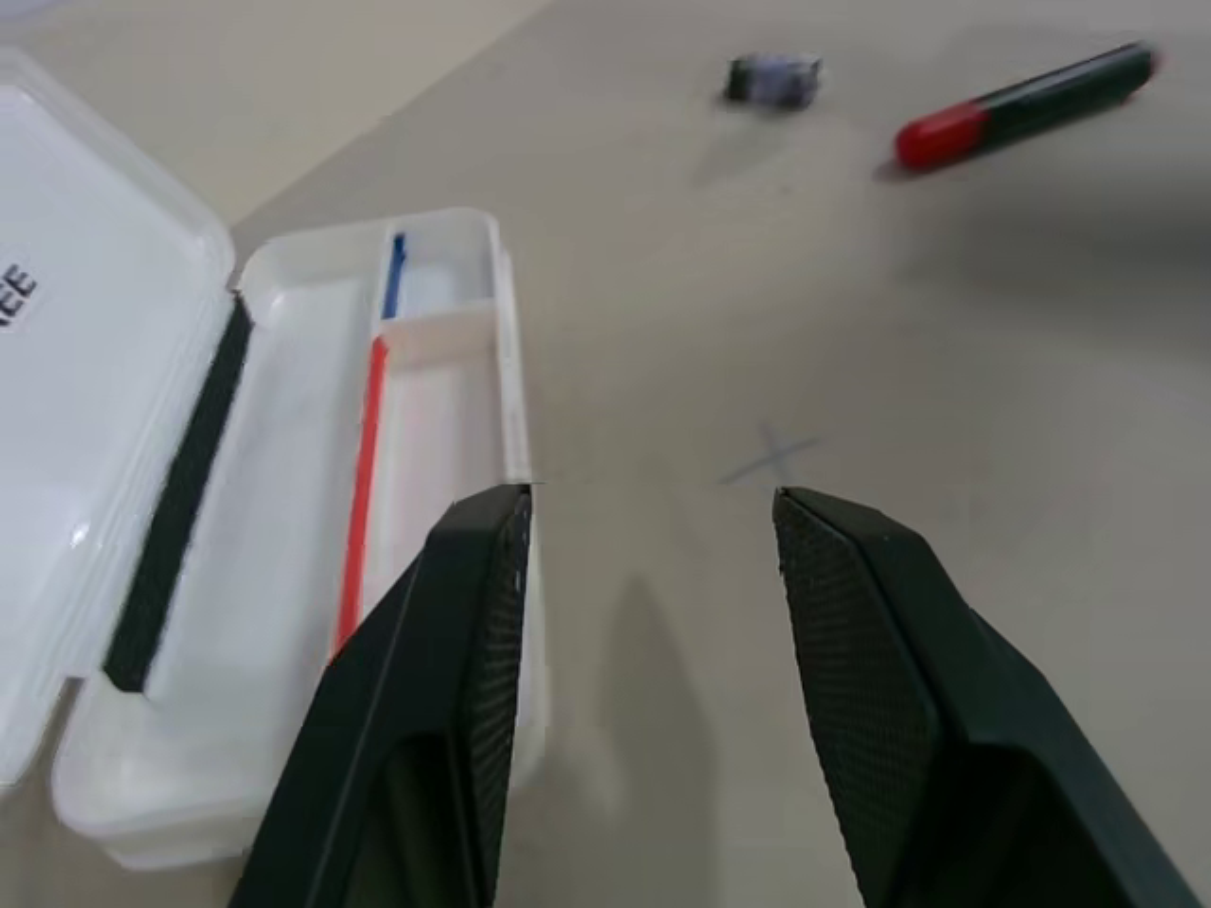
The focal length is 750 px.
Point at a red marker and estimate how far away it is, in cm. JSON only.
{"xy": [1007, 114], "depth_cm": 28.0}
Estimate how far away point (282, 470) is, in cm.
20.2
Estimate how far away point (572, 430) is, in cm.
20.0
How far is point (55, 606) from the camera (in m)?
0.151
